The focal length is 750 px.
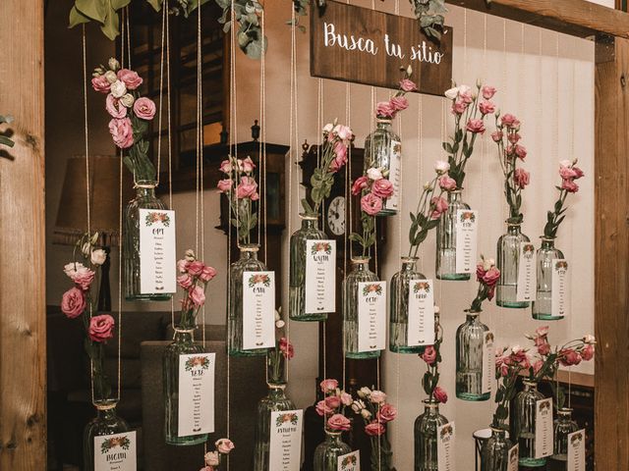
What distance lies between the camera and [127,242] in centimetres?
151

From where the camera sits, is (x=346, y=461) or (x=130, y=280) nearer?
(x=130, y=280)

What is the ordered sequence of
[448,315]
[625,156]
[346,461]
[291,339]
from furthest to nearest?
[291,339]
[448,315]
[625,156]
[346,461]

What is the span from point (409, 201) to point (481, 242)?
1.87 feet

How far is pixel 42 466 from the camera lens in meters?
1.29

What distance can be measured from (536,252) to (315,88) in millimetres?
2397

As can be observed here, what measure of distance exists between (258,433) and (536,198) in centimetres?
178

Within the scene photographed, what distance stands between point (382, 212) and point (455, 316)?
1.73 meters

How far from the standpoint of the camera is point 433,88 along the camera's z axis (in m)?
1.93

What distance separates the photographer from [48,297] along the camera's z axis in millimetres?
6430

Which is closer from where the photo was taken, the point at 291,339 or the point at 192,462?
the point at 192,462

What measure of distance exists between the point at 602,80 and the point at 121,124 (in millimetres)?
1535

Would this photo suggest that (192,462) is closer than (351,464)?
No

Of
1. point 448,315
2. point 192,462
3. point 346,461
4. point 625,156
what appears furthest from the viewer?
point 448,315

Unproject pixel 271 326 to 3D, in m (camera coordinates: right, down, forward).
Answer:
(-0.09, 0.20, 1.62)

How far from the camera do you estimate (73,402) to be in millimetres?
4082

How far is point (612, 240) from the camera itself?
2305 mm

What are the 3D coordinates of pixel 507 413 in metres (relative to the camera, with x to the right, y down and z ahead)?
(0.55, 0.51, 2.15)

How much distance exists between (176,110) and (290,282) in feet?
12.5

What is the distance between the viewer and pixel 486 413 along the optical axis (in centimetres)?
322

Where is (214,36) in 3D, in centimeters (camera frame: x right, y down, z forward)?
(-66, -132, 498)

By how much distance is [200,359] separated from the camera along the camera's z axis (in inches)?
61.0

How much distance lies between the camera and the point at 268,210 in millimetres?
4492
